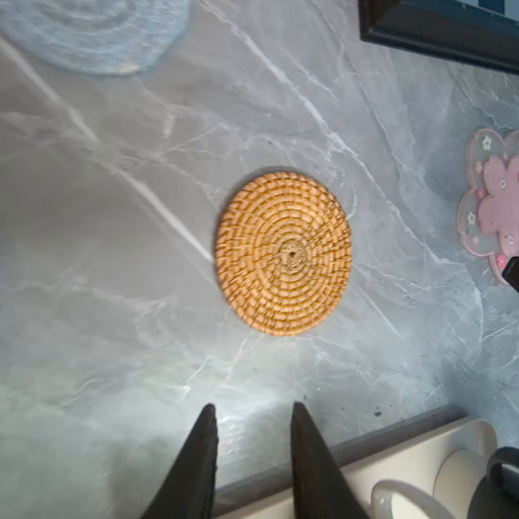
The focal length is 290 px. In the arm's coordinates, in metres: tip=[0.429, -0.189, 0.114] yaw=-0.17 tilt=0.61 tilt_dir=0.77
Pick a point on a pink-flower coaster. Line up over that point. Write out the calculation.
Pink-flower coaster: pixel (502, 213)
Where the gripper would land: (191, 343)
Offset right in the picture ≈ 0.322 m
Offset up in the picture ≈ 0.095 m
Picture right, in the arm's axes = (cos(yaw), sin(yaw)) = (cos(-0.17), sin(-0.17)) = (0.986, -0.169)
Picture up, in the arm's axes = (-sin(yaw), cos(yaw)) = (0.169, 0.986)
Move = offset right × picture right + offset up × picture up = 0.322 × (0.986, -0.169) + 0.095 × (0.169, 0.986) = (0.334, 0.039) m
Target = tip + move = (0.429, -0.189) + (0.334, 0.039) = (0.763, -0.150) m
Distance to move = √(0.334² + 0.039²) = 0.336 m
Lined up before moving (within 0.02 m)? 0.336 ≥ 0.02, so no
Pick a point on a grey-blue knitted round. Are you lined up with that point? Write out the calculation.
Grey-blue knitted round: pixel (96, 36)
Where the gripper would land: (191, 343)
Offset right in the picture ≈ -0.053 m
Offset up in the picture ≈ 0.161 m
Picture right, in the arm's axes = (cos(yaw), sin(yaw)) = (cos(-0.17), sin(-0.17)) = (0.986, -0.169)
Picture up, in the arm's axes = (-sin(yaw), cos(yaw)) = (0.169, 0.986)
Move = offset right × picture right + offset up × picture up = -0.053 × (0.986, -0.169) + 0.161 × (0.169, 0.986) = (-0.025, 0.168) m
Target = tip + move = (0.429, -0.189) + (-0.025, 0.168) = (0.404, -0.021) m
Distance to move = √((-0.025)² + 0.168²) = 0.170 m
Lined up (within 0.02 m)? 0.170 ≥ 0.02, so no
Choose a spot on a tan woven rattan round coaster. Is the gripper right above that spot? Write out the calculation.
Tan woven rattan round coaster: pixel (283, 242)
Where the gripper would land: (191, 343)
Offset right in the picture ≈ 0.062 m
Offset up in the picture ≈ 0.061 m
Picture right, in the arm's axes = (cos(yaw), sin(yaw)) = (cos(-0.17), sin(-0.17)) = (0.986, -0.169)
Picture up, in the arm's axes = (-sin(yaw), cos(yaw)) = (0.169, 0.986)
Move = offset right × picture right + offset up × picture up = 0.062 × (0.986, -0.169) + 0.061 × (0.169, 0.986) = (0.071, 0.050) m
Target = tip + move = (0.429, -0.189) + (0.071, 0.050) = (0.500, -0.139) m
Distance to move = √(0.071² + 0.050²) = 0.087 m
Lined up (within 0.02 m)? 0.087 ≥ 0.02, so no
